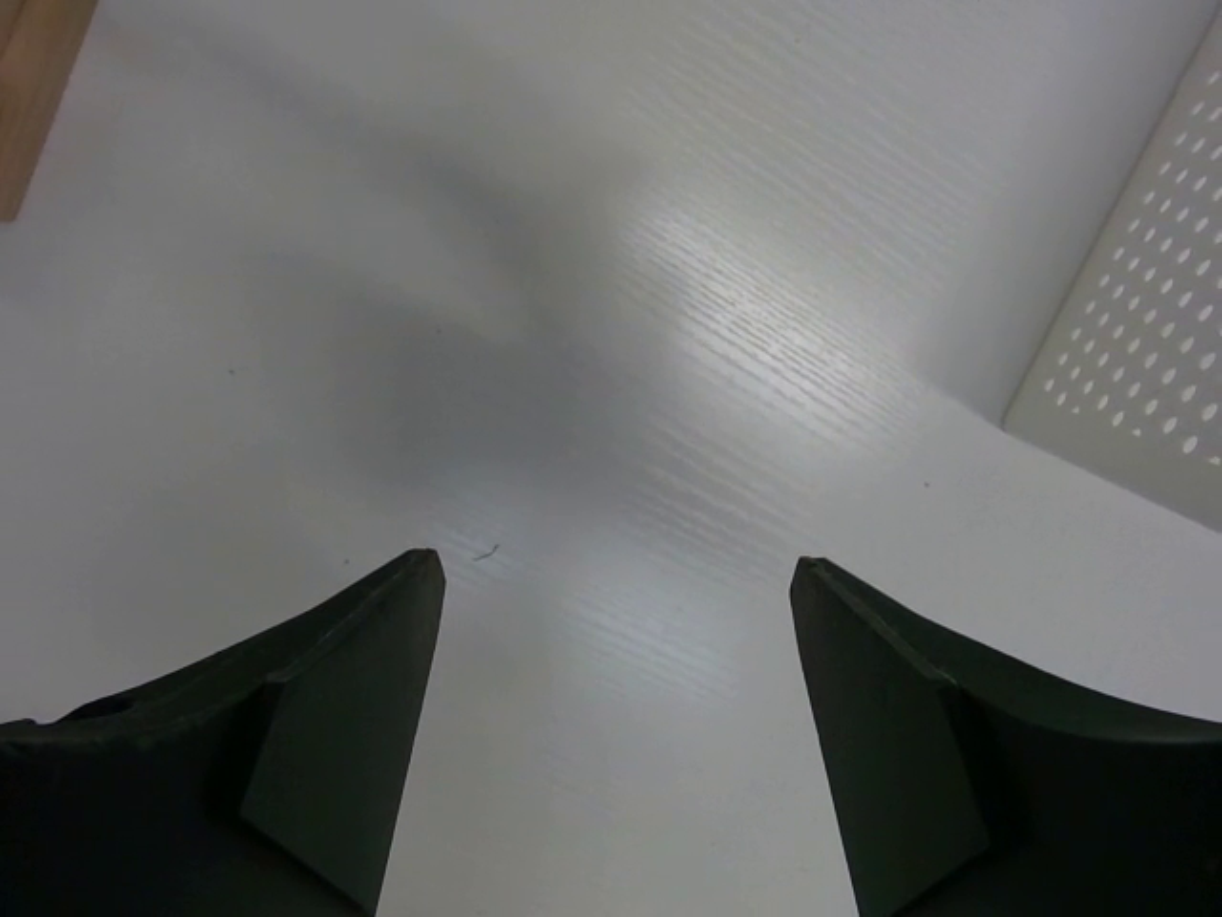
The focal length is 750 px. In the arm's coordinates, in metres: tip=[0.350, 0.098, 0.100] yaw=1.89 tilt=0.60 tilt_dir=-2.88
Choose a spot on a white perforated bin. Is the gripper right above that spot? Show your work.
White perforated bin: at (1121, 386)
Spot straight below the gripper: (599, 444)
Offset right in the picture ≈ 0.152 m
Offset up in the picture ≈ 0.027 m
Picture right, in the arm's axes = (cos(yaw), sin(yaw)) = (cos(1.89), sin(1.89)) = (-0.314, 0.949)
Picture up, in the arm's axes = (-sin(yaw), cos(yaw)) = (-0.949, -0.314)
Move = offset right × picture right + offset up × picture up = 0.152 × (-0.314, 0.949) + 0.027 × (-0.949, -0.314) = (-0.073, 0.136) m
New position = tip + move = (0.350, 0.098) + (-0.073, 0.136) = (0.277, 0.234) m
Distance to move = √((-0.073)² + 0.136²) = 0.154 m
Lined up (within 0.02 m)? 0.154 ≥ 0.02, so no
